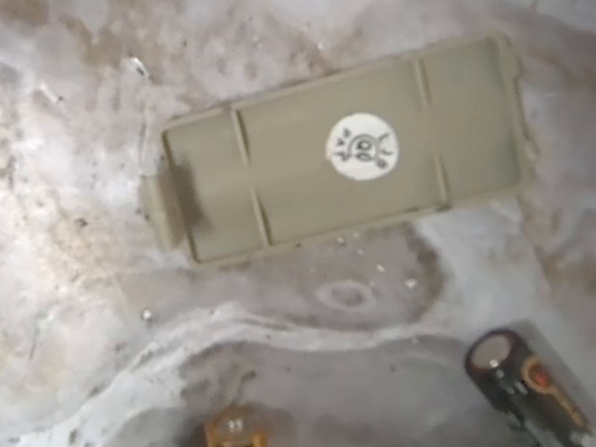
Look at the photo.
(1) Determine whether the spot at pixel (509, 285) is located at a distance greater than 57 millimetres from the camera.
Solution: yes
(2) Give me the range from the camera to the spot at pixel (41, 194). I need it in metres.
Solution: around 0.097 metres
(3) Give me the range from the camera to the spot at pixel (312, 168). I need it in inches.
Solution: around 3.8 inches
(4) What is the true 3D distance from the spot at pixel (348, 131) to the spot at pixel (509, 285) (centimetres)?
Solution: around 3.6 centimetres
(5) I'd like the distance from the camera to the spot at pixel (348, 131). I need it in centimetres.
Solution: around 9.6 centimetres
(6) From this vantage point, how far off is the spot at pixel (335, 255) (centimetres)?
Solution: around 10.3 centimetres
